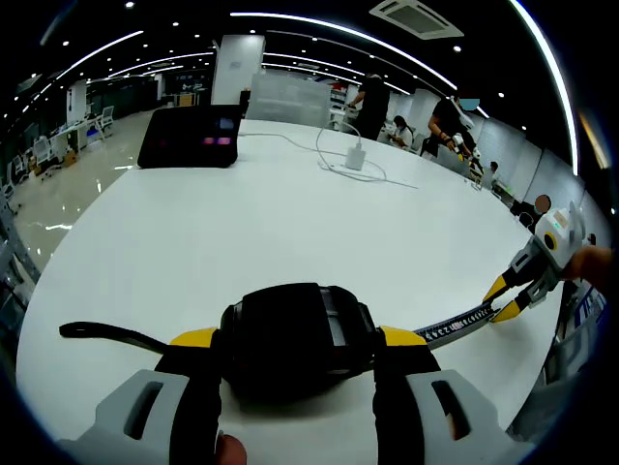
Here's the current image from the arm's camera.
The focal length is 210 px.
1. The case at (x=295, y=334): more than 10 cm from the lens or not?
No.
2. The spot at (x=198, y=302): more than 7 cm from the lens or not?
Yes.
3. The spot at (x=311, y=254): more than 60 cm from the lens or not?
No.
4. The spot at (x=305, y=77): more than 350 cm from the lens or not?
Yes.
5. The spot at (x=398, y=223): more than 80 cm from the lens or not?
No.
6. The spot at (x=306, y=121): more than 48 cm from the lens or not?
Yes.
